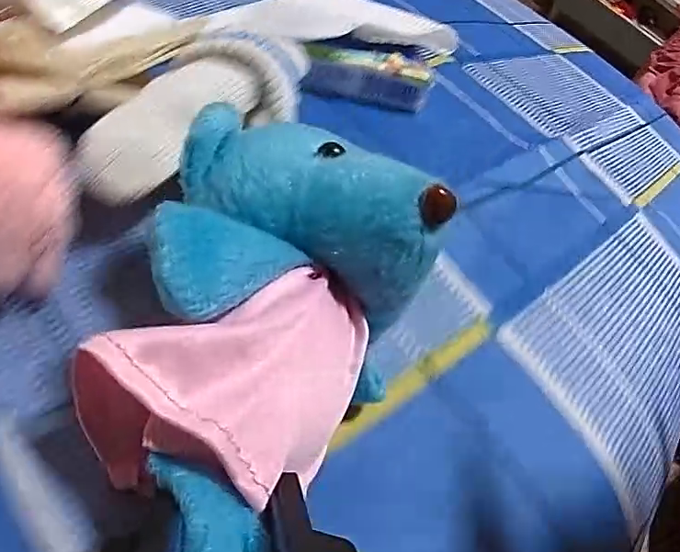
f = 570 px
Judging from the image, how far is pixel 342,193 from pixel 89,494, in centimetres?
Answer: around 9.6 centimetres
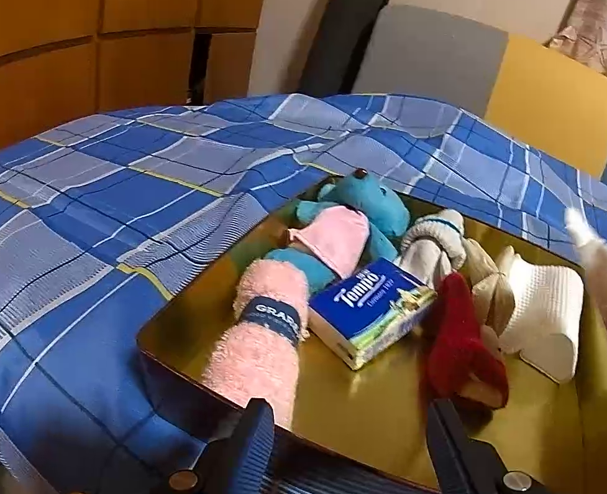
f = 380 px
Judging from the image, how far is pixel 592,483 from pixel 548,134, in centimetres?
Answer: around 97.0 centimetres
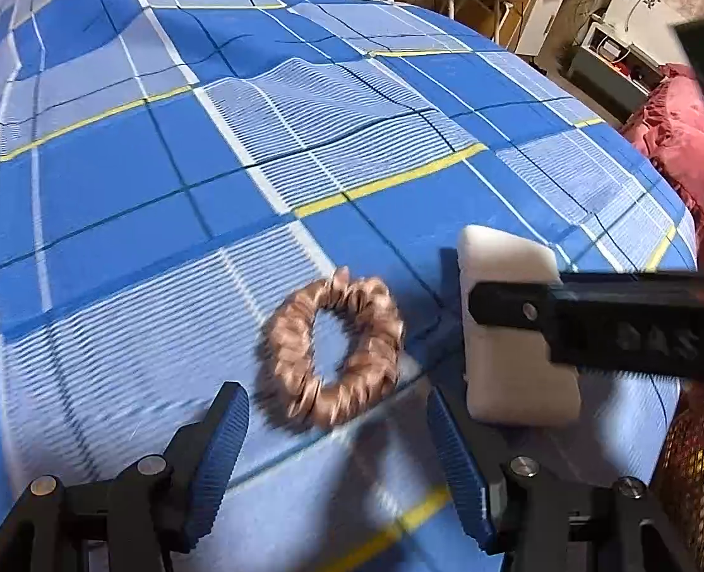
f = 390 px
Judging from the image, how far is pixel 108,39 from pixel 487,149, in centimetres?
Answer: around 38.9 centimetres
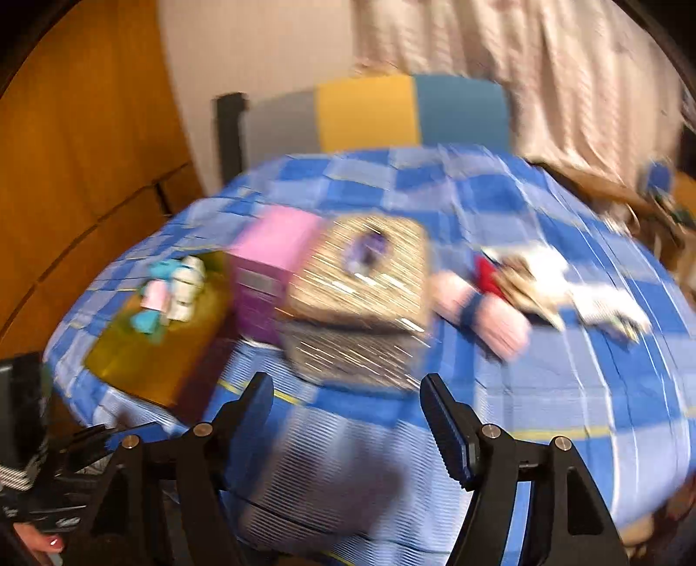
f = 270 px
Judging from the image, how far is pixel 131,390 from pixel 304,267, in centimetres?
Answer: around 31.2 centimetres
